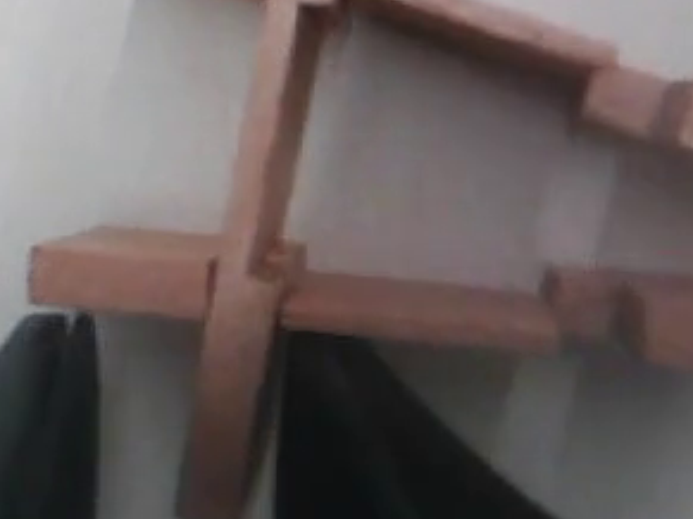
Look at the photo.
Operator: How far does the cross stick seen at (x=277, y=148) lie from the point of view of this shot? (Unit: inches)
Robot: around 4.4 in
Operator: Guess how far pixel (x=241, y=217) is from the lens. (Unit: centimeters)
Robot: around 10.8 cm
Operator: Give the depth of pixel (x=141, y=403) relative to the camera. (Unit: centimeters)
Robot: around 13.5 cm
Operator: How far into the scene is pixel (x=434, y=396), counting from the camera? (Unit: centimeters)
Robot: around 13.2 cm
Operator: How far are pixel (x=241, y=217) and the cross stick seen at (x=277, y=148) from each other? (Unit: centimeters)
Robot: around 0.8 cm
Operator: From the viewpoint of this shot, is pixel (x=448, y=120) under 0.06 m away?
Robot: nope
